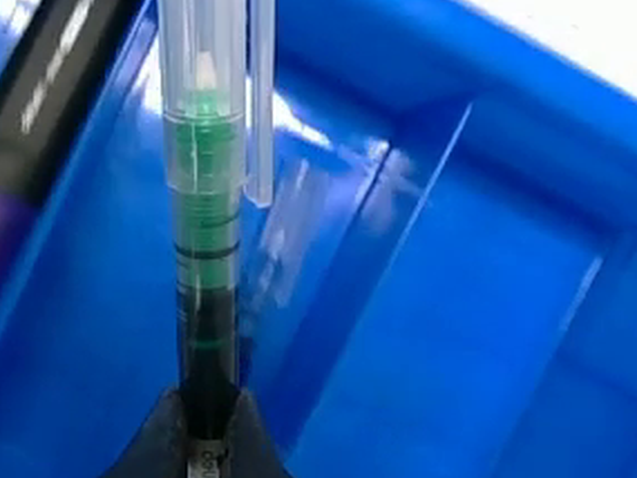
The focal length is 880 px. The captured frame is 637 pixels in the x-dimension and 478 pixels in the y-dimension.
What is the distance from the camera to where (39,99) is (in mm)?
246

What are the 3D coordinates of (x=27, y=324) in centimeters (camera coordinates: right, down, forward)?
(-9.0, 2.7, 26.3)

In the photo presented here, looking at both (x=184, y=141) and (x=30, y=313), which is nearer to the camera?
(x=184, y=141)

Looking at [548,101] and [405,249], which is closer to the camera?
[548,101]

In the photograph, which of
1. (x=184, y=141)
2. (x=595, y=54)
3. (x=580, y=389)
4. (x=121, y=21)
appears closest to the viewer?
(x=184, y=141)

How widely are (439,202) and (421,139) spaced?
38 millimetres

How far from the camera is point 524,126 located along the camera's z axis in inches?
9.18

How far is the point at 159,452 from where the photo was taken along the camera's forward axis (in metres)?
0.111

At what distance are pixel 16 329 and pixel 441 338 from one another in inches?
5.34

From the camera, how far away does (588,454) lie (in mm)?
254

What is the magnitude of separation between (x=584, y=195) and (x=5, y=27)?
0.591 ft

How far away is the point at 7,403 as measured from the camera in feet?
0.864

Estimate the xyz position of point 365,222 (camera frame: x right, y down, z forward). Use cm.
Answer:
(1.4, -0.5, 26.9)

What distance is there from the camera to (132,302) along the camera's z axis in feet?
0.883

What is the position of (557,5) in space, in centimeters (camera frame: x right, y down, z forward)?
(7.6, -7.4, 29.4)

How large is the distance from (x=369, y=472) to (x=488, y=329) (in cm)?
6.1

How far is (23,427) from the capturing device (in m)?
0.264

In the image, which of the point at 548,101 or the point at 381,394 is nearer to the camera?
the point at 548,101

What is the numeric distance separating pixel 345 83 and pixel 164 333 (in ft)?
0.312

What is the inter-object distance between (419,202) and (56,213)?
0.354 feet

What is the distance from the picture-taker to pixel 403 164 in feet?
0.855

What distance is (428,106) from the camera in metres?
0.255

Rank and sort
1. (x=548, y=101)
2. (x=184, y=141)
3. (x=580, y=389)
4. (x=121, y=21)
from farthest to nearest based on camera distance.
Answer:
1. (x=580, y=389)
2. (x=121, y=21)
3. (x=548, y=101)
4. (x=184, y=141)
